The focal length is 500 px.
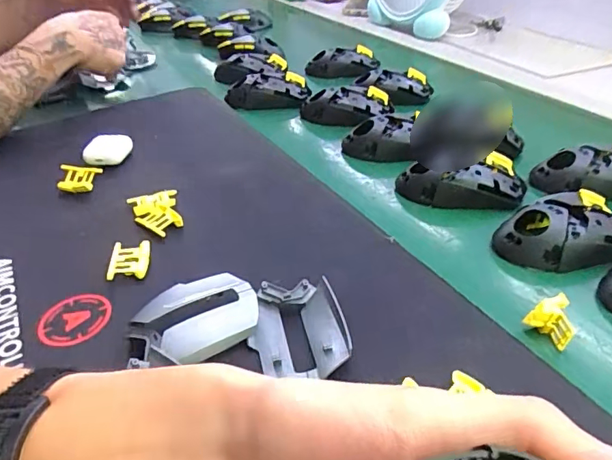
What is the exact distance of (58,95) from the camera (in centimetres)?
74.3

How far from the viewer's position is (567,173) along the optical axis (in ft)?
1.53

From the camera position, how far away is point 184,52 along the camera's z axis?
0.96 metres

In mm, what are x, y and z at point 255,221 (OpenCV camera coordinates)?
(-50, -9, 493)

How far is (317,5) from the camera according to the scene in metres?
1.28

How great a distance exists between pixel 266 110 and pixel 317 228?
27.2 cm

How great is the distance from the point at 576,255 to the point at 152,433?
0.33m

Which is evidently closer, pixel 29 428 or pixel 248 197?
pixel 29 428

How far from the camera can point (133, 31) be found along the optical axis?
3.158ft

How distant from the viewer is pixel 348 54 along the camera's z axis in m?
0.79

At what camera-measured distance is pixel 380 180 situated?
0.52m

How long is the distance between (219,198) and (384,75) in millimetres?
326

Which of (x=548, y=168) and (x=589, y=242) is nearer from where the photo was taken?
(x=589, y=242)

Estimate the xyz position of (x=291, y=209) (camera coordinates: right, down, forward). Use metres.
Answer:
(-0.014, -0.020, 0.486)

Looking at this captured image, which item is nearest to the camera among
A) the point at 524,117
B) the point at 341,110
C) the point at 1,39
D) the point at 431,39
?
the point at 341,110

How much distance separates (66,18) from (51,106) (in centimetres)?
13.5

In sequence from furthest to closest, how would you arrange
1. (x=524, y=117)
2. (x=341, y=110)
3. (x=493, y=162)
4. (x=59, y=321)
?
(x=524, y=117), (x=341, y=110), (x=493, y=162), (x=59, y=321)

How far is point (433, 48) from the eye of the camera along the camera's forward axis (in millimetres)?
1003

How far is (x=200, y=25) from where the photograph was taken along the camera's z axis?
0.98 metres

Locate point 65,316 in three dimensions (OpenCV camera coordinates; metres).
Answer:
(-0.167, 0.060, 0.351)

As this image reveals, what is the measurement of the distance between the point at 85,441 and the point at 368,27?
3.678 feet

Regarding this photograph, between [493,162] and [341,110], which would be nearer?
[493,162]

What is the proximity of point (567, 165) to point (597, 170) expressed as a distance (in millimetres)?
26
